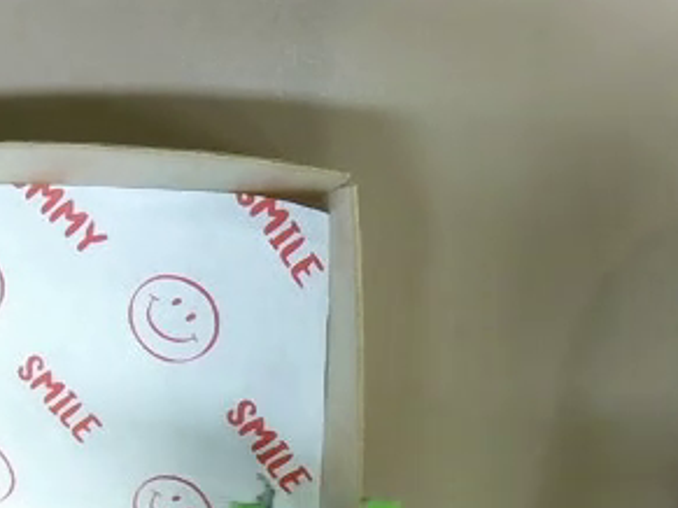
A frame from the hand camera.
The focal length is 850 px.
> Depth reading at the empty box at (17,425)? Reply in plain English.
Roughly 15.9 centimeters from the viewpoint.
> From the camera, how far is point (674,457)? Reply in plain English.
I'd estimate 15.0 centimeters.
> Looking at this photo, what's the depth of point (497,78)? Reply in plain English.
It's about 13.5 centimeters away.
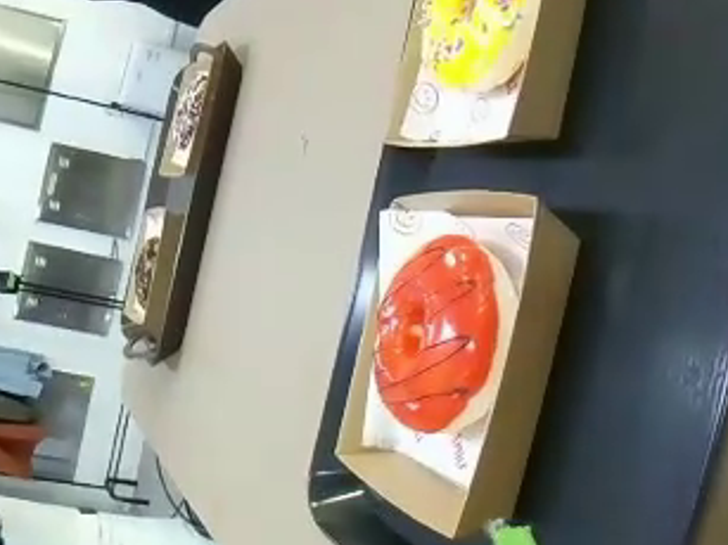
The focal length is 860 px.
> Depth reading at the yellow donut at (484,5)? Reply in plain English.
Roughly 40.8 centimeters from the viewpoint.
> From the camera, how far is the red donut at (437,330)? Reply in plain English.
I'd estimate 38.4 centimeters.
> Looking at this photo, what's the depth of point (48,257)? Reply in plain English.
It's about 424.0 centimeters away.
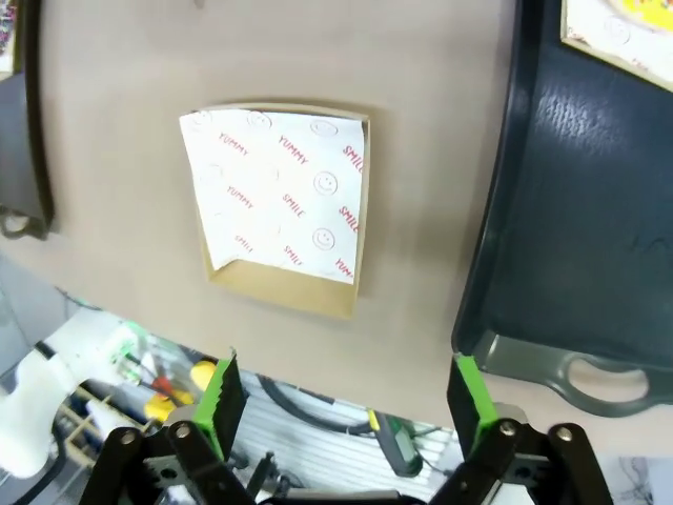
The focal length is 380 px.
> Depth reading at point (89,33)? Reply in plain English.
Roughly 26.4 centimeters from the viewpoint.
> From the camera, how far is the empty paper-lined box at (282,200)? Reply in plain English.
I'd estimate 27.6 centimeters.
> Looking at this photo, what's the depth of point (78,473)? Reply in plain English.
It's about 208.9 centimeters away.
